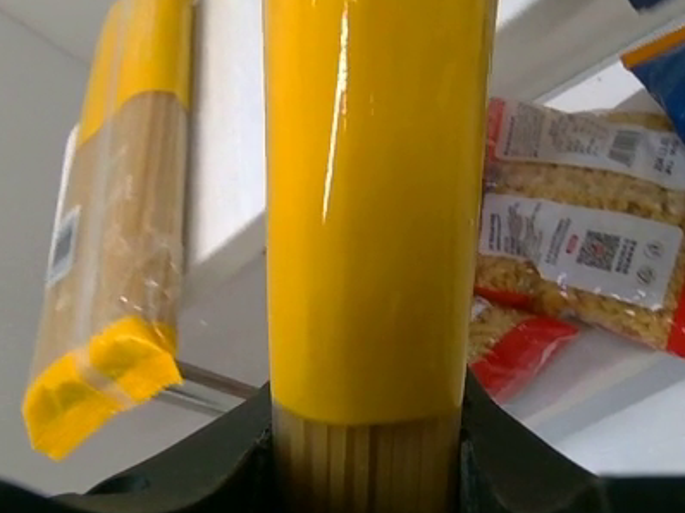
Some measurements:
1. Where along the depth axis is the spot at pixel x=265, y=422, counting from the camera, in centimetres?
Maybe 9.6 centimetres.
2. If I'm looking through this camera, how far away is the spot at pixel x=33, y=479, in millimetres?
439 millimetres.
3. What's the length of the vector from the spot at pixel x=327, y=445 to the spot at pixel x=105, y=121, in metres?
The distance is about 0.299 metres.
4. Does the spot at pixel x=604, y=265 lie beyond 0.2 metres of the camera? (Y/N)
Y
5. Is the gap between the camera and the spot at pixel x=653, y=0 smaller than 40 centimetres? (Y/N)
Y
